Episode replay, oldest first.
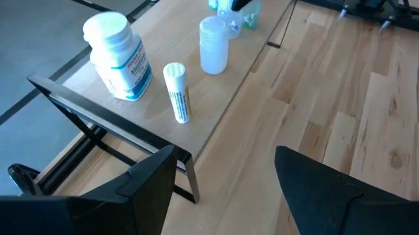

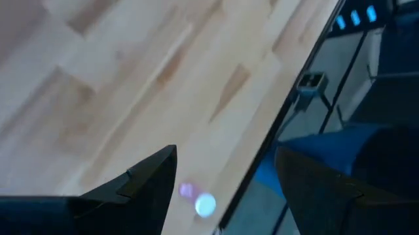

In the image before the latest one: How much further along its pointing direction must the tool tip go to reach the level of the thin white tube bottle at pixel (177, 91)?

8.1 cm

